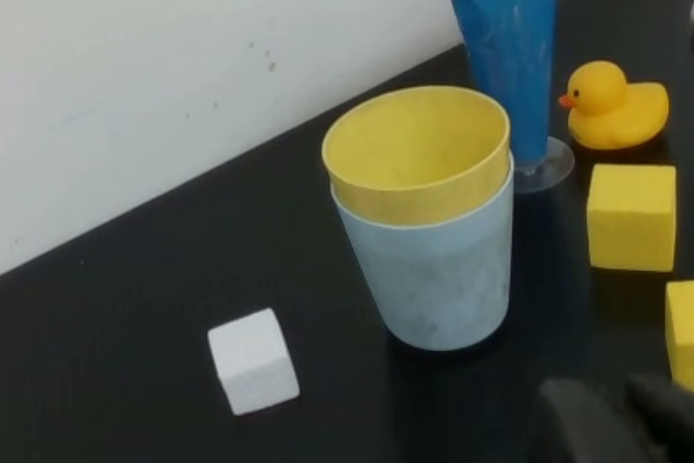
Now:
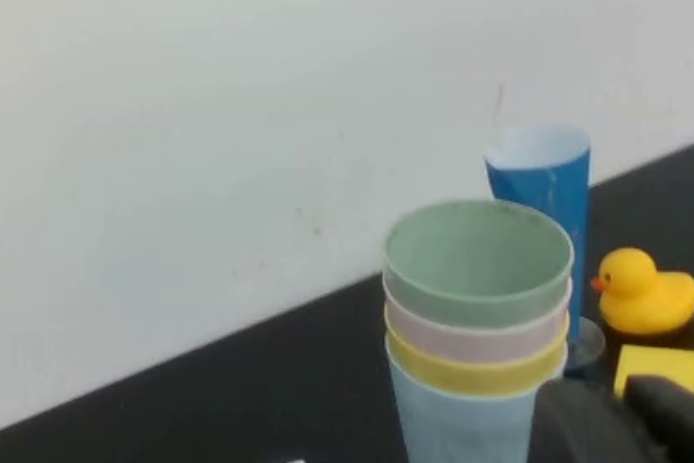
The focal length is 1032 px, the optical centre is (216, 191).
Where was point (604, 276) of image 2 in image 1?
[573, 93]
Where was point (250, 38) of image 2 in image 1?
out of view
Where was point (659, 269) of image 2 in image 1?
[629, 81]
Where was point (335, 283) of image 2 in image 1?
[295, 119]
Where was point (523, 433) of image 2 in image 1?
[493, 265]
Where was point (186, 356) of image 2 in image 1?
[144, 207]
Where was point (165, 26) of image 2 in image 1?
out of view
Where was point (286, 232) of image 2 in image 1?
[239, 69]
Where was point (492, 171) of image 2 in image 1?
out of view
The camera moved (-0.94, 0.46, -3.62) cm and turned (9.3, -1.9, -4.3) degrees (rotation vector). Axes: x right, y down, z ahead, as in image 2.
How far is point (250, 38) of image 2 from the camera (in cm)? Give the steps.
Match in image 1: out of view, so can't triangulate
Depth by eye ~ 62.3 cm
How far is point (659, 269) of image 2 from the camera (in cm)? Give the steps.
Match in image 1: (629, 81)
Lens distortion: small
Without the rotation = (629, 81) rotated by (-9.3, 1.9, 4.3) degrees = (669, 281)
Parallax in y = 281 - 269 = 12 px
Pixels from centre = 281 - 191 = 90 px
Depth = (focal length * move down - pixels from centre * move ahead) / parallax = (1032 * 0.46 - 90 * (-3.62)) / 12 = (474.72 - (-325.8)) / 12 = 800.52 / 12 = 66.7 cm
